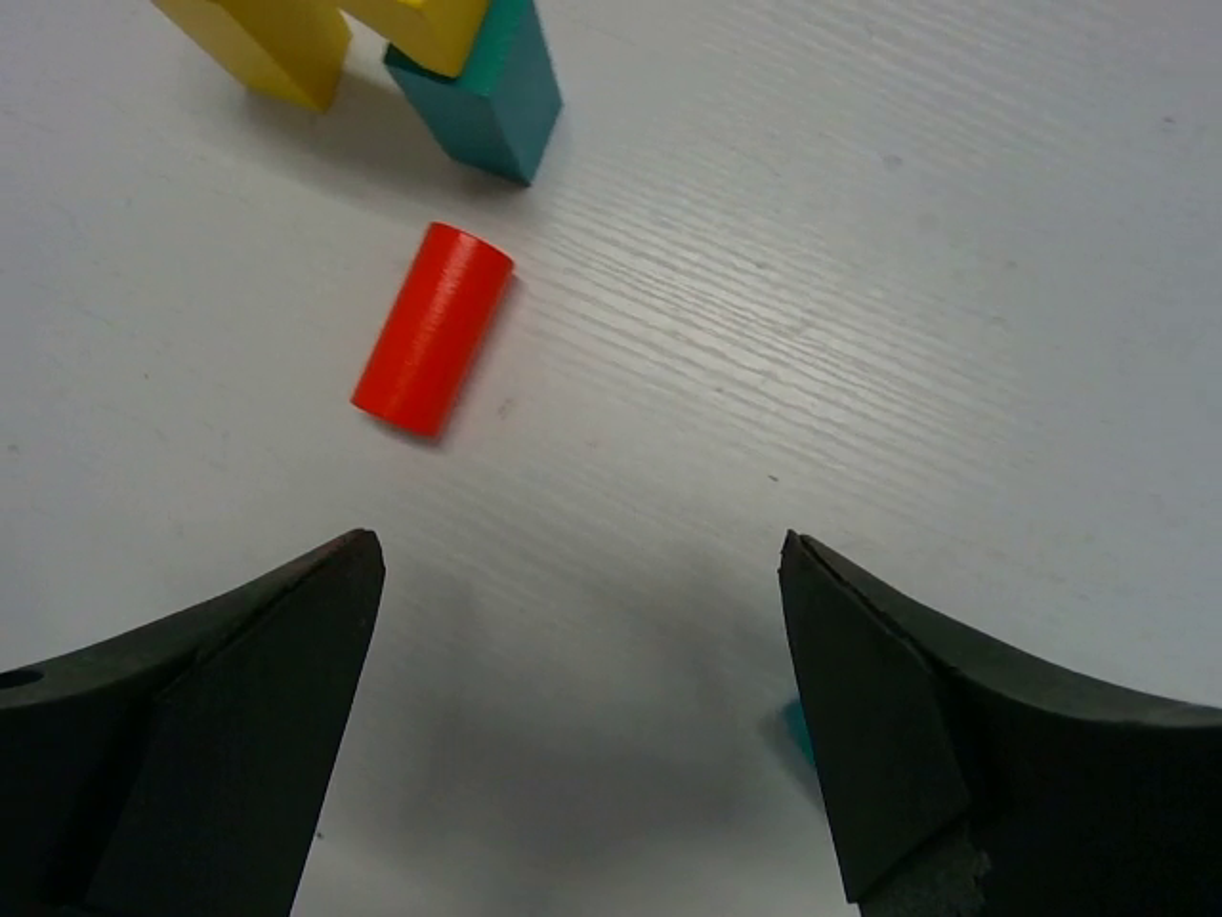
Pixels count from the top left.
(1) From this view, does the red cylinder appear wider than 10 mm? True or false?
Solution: true
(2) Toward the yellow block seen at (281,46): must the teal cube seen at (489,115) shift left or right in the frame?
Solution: left
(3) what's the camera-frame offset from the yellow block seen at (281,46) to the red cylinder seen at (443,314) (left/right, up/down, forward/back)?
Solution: 39 mm right; 64 mm down; 4 mm forward
